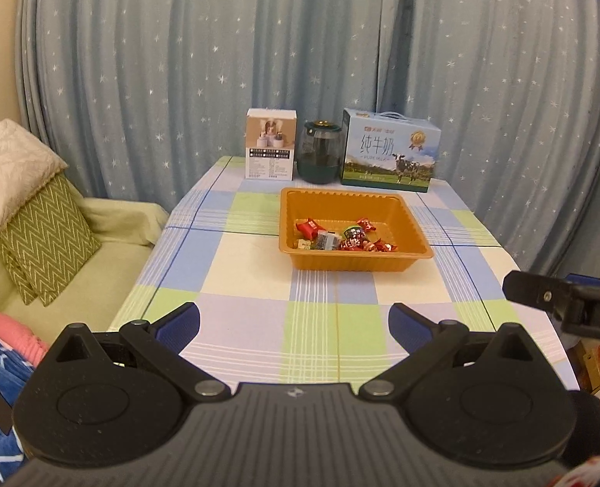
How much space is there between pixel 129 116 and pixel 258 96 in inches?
21.09

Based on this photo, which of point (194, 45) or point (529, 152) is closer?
point (194, 45)

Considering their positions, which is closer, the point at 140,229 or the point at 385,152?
the point at 385,152

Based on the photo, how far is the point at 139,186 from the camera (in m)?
1.108

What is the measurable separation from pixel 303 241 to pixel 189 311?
423mm

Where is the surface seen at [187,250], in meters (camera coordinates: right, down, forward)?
(-0.221, 0.015, 0.535)

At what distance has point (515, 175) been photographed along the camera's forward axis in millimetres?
1018

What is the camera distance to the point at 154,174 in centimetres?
104.7

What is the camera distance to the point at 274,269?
1.695 feet

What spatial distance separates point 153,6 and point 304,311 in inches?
41.43

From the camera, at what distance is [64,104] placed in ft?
2.647

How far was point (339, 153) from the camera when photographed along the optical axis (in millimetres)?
782

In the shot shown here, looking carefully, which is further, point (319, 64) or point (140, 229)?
point (140, 229)

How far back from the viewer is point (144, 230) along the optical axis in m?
1.009

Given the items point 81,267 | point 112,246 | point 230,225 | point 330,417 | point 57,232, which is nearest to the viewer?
point 330,417

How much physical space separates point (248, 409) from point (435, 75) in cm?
106.5

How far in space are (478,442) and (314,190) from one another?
0.606 m

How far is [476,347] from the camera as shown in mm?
79

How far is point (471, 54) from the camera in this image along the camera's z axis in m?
0.709

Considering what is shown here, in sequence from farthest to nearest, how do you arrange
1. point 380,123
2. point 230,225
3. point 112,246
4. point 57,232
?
1. point 112,246
2. point 57,232
3. point 380,123
4. point 230,225

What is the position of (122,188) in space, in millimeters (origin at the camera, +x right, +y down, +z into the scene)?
(-780, -237, 1085)

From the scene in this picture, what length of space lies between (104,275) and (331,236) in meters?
0.836

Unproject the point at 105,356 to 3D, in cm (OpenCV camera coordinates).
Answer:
(-5.4, 3.2, 6.3)
